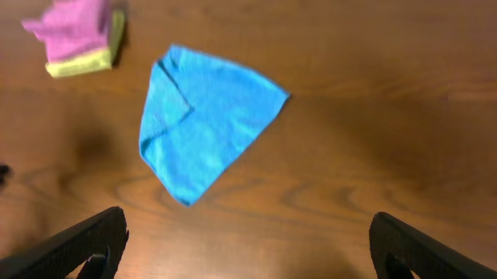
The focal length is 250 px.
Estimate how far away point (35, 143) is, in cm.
55.3
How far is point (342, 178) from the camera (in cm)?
44.2
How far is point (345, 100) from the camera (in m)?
0.496
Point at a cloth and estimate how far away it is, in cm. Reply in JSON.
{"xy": [214, 103], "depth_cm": 52.6}
